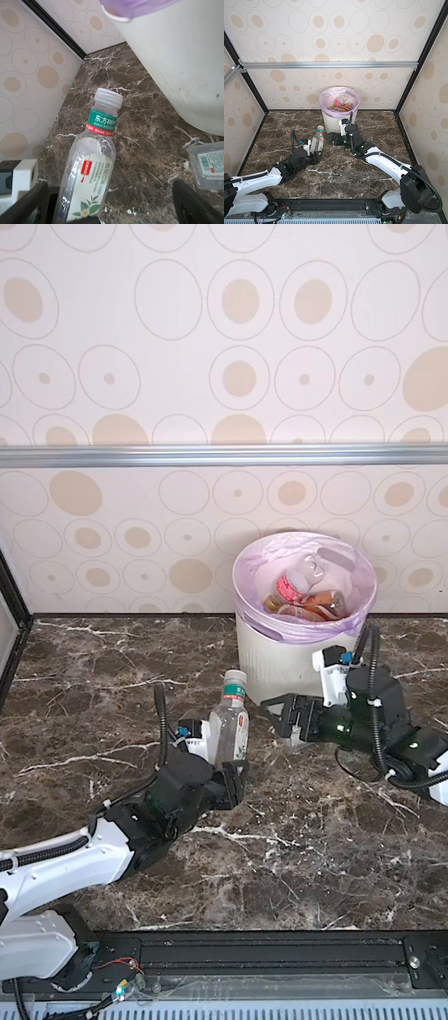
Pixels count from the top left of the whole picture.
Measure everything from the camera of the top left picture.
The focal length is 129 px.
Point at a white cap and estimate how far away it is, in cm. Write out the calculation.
Position in the image: (108, 96)
Edges: (95, 93), (122, 102)
Apparent size = sqrt((122 - 95)**2 + (102 - 93)**2) = 28 px
Real size ~ 3.8 cm
Distance from the camera = focal length * real size / apparent size = 129 * 3.8 / 28 = 17.5 cm
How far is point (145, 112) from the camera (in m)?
0.339
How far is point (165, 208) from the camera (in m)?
0.235
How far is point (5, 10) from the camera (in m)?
0.514
